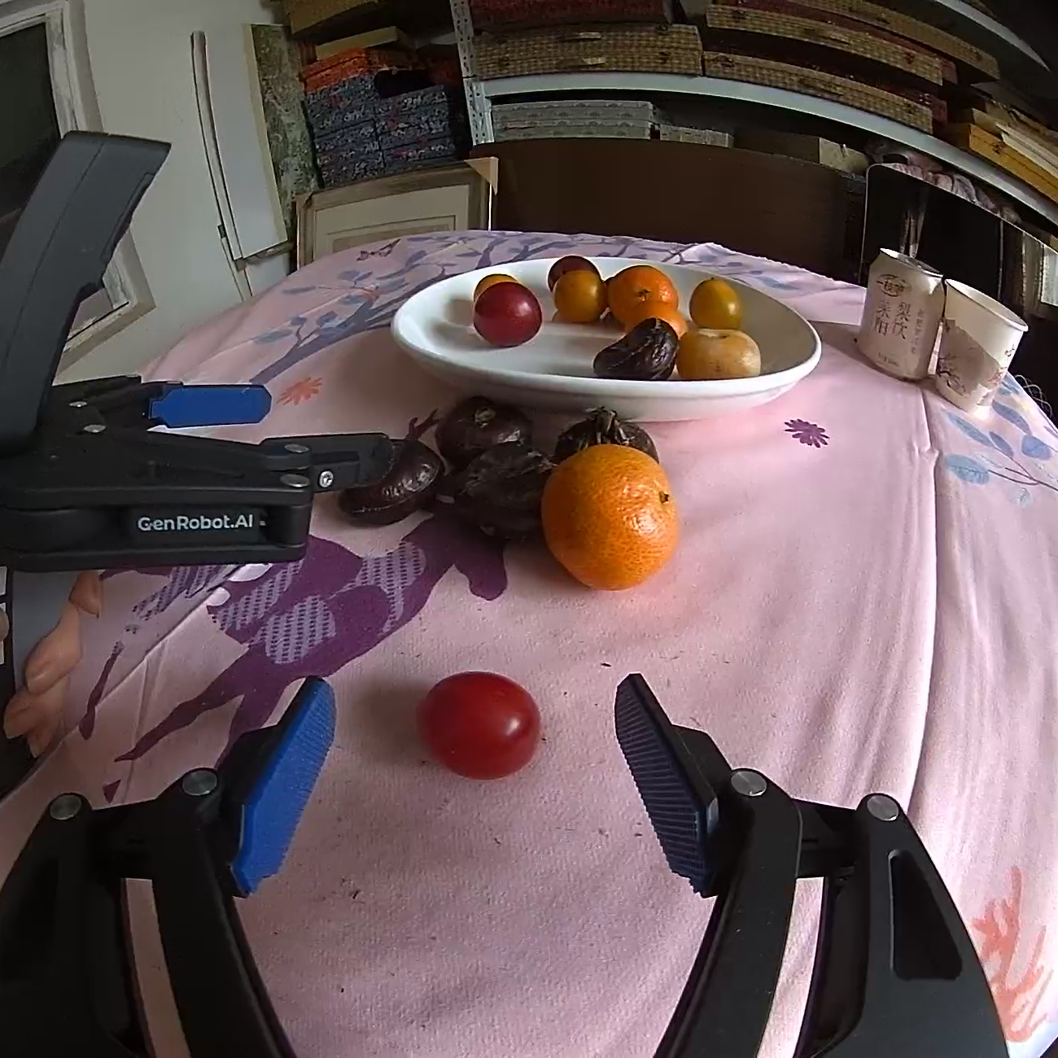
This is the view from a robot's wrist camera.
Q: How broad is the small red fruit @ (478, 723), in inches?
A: 1.2 inches
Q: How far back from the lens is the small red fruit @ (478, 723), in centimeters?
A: 11.6 centimeters from the camera.
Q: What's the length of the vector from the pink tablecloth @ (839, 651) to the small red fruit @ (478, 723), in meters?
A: They're about 0.122 meters apart.
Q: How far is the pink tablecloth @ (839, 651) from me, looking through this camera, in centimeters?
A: Roughly 13.3 centimeters.
